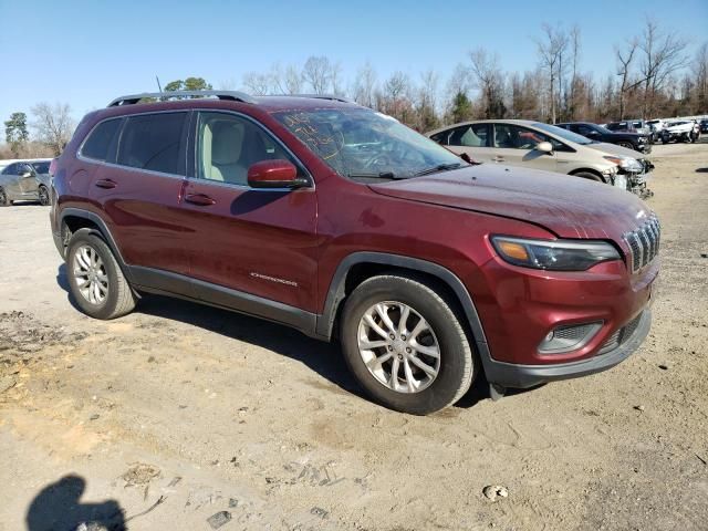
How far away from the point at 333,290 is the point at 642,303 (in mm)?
1738

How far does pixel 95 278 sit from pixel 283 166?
267 centimetres

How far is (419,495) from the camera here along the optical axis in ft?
8.98

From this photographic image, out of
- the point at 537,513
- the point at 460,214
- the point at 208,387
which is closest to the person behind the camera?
the point at 537,513

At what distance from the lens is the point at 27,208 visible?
58.8 feet

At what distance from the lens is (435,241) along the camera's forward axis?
3088mm

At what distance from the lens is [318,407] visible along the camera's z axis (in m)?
3.61

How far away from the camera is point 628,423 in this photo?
3273 millimetres

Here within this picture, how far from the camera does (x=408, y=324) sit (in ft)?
11.0

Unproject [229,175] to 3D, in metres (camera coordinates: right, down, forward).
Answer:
(-0.87, -0.63, 4.12)

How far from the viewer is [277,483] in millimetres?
2852

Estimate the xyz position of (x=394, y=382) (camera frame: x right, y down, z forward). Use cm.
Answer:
(24, 68, 344)

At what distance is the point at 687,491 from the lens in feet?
8.71

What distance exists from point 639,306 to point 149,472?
8.93ft

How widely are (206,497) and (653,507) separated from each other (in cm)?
200

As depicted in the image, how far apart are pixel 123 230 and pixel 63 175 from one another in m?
1.13

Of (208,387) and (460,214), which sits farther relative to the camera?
(208,387)

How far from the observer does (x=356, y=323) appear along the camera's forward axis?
349cm

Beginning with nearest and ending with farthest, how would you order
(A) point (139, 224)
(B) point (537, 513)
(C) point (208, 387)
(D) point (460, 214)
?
(B) point (537, 513)
(D) point (460, 214)
(C) point (208, 387)
(A) point (139, 224)

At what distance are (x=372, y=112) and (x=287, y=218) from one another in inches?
60.2

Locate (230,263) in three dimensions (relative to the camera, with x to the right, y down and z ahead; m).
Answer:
(-0.85, -0.01, 4.05)

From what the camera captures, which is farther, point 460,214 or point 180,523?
point 460,214

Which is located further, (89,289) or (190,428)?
(89,289)
